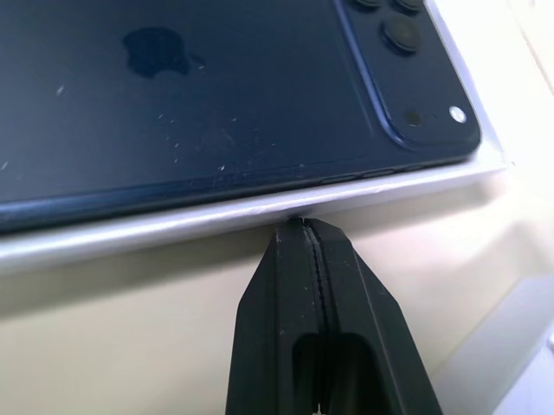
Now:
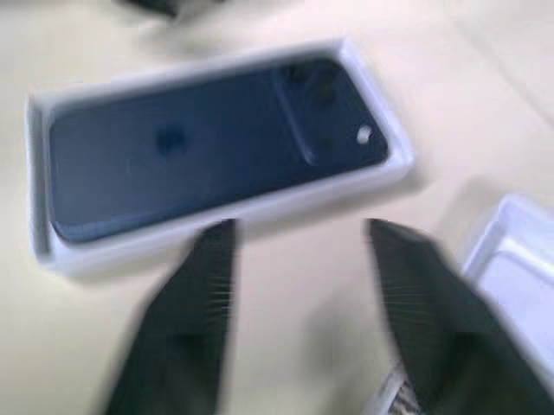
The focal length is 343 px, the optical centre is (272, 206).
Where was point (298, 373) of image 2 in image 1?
out of view
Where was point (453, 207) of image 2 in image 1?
[477, 287]
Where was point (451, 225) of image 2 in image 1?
[472, 313]
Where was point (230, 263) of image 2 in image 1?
on the gripper
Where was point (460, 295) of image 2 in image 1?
on the gripper
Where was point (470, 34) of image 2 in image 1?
[516, 64]
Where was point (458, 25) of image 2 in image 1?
[505, 49]
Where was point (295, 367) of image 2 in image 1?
out of view
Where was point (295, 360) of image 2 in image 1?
out of view
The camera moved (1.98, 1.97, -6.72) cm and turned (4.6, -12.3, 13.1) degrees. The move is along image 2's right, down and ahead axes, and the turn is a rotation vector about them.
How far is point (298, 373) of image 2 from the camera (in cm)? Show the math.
Match in image 1: out of view, so can't triangulate
Depth by eye ≈ 13.4 cm
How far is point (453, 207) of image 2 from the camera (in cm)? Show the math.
Match in image 1: (477, 287)
Lens distortion: small
Without the rotation = (477, 287) rotated by (-4.6, 12.3, -13.1) degrees = (619, 266)
Shift in x = 619 - 453 = 166 px
Pixels from centre = 619 - 272 = 347 px
Depth = (focal length * move right - pixels from centre * move ahead) / shift = (343 * 1.98 - 347 * (-6.72)) / 166 = (679.14 - (-2331.84)) / 166 = 3010.98 / 166 = 18.1 cm
